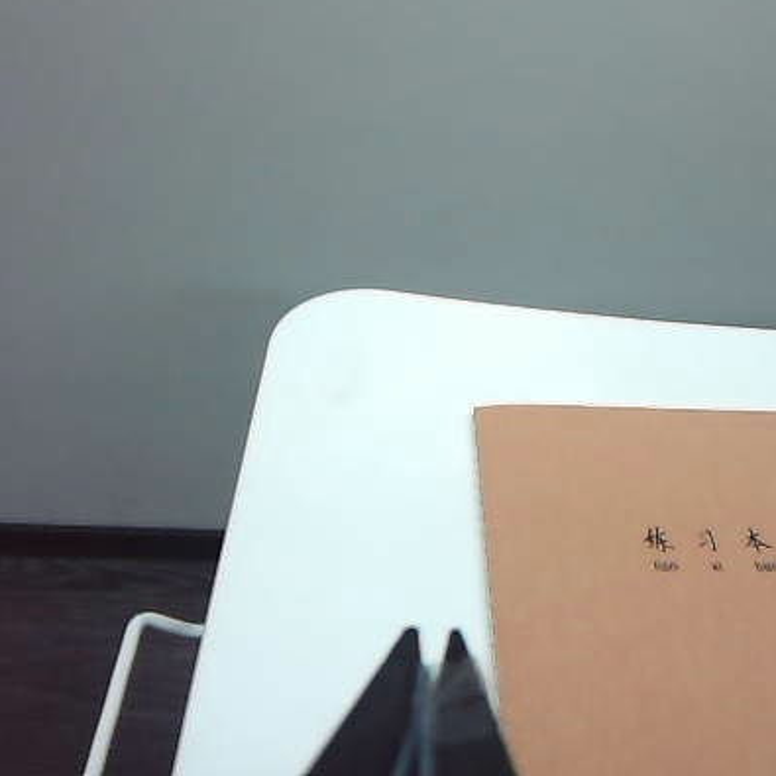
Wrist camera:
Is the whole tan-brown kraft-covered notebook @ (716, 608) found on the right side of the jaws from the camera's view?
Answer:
Yes.
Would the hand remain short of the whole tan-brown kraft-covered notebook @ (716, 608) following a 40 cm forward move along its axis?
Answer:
No.
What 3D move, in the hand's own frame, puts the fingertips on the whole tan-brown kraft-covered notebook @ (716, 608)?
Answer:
Right: 8.5 cm / down: 19.0 cm / forward: 18.2 cm.
